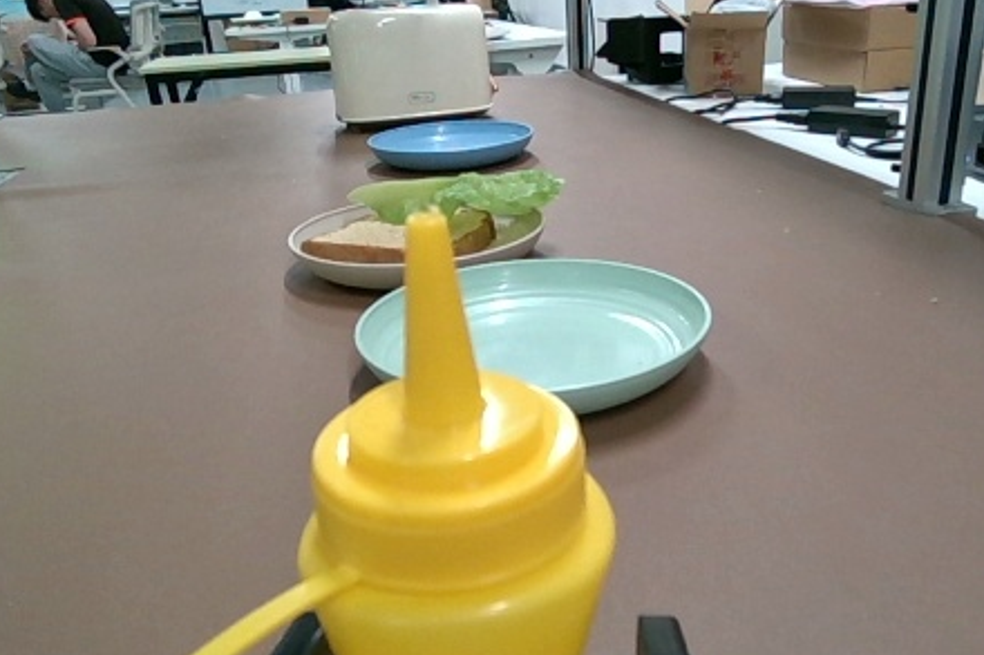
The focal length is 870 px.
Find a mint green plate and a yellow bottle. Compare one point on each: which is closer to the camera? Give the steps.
Mint green plate: at (595, 334), depth ≈ 50.9 cm
Yellow bottle: at (461, 506), depth ≈ 10.4 cm
Compare the depths: 10.4 < 50.9
Closer to the camera: yellow bottle
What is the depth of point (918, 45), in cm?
70.0
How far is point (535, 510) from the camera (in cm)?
10.7
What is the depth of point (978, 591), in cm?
30.0
